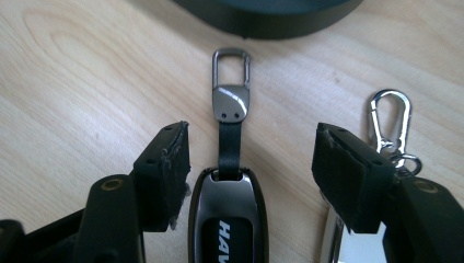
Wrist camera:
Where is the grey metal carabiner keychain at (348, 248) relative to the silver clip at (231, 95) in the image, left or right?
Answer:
Right.
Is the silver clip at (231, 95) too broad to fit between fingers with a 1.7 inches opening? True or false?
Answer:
False.
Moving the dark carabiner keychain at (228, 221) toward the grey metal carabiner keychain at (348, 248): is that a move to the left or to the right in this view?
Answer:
Right.
